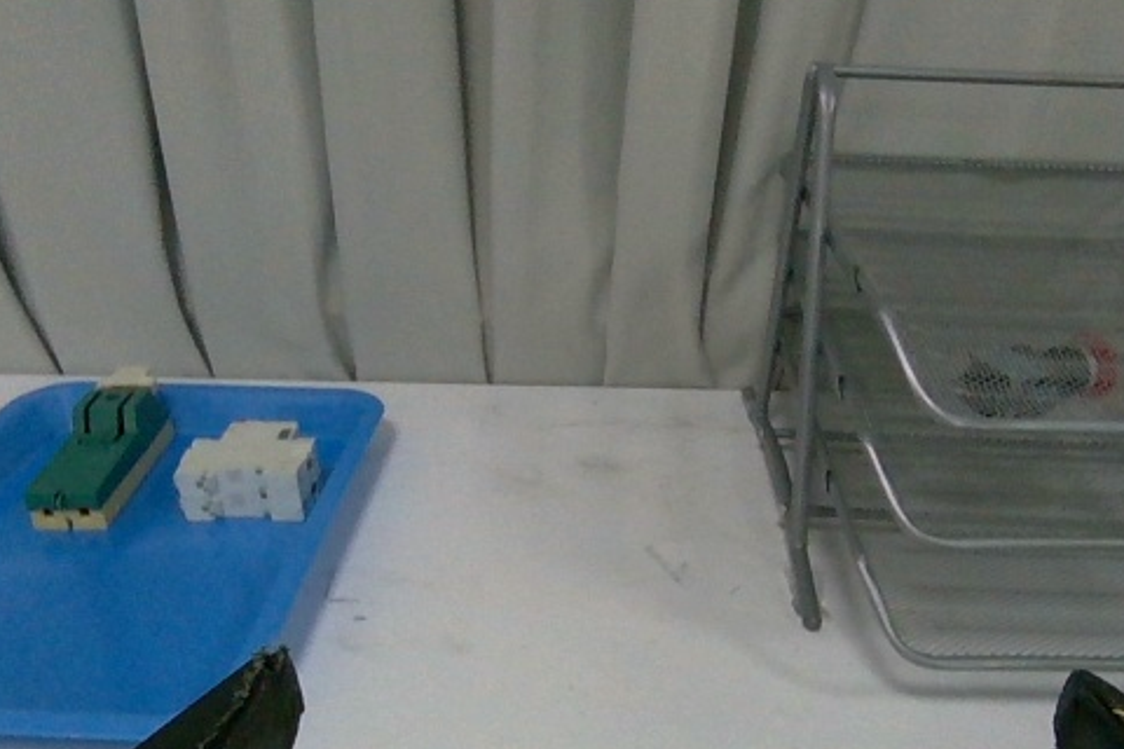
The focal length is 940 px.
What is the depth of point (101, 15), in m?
0.596
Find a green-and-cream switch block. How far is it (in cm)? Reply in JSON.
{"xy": [94, 455], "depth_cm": 59.0}
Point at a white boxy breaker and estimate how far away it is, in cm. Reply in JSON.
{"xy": [244, 473], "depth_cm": 56.8}
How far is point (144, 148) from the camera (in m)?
0.647
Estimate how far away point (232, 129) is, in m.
0.636
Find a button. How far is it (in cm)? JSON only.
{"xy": [1040, 375], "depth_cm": 41.2}
